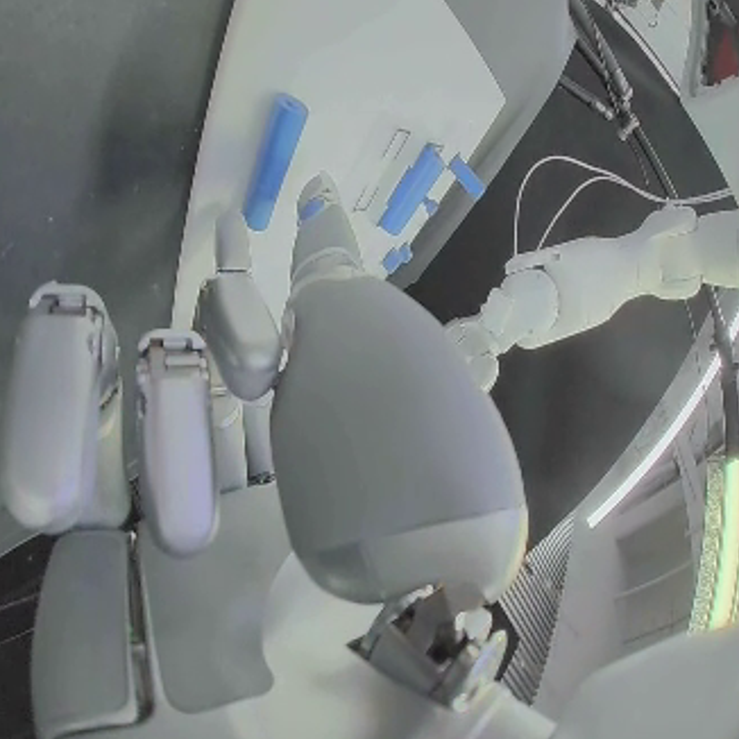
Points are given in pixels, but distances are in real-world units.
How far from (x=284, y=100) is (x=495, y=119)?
0.37m

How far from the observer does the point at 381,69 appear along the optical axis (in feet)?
0.41

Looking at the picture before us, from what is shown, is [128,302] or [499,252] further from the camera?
[499,252]

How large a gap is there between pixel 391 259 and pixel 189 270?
271 mm

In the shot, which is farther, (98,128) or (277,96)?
(277,96)

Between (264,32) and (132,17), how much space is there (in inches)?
1.73

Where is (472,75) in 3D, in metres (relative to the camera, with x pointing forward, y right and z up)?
(0.205, 0.099, 0.189)

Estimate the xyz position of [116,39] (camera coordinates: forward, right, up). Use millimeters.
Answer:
(39, -61, 66)

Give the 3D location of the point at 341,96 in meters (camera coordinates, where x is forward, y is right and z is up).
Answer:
(0.120, -0.009, 0.103)

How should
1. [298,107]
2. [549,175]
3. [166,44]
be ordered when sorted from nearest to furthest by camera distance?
[166,44]
[298,107]
[549,175]

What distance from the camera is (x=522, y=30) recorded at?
0.21 meters

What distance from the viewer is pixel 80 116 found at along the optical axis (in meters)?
0.04

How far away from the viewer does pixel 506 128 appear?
429mm

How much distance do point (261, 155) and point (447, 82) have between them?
165 mm

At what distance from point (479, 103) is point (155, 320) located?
324mm

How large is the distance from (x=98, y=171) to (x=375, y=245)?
0.899 ft

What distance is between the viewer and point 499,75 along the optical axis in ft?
0.82

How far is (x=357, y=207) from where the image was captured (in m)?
0.20

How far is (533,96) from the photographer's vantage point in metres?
0.43

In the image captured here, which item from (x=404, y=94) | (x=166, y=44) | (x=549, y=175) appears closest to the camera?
(x=166, y=44)

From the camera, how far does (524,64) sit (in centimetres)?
28.4

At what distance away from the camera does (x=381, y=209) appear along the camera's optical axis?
21.5 cm

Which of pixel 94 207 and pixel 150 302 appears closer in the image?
pixel 94 207
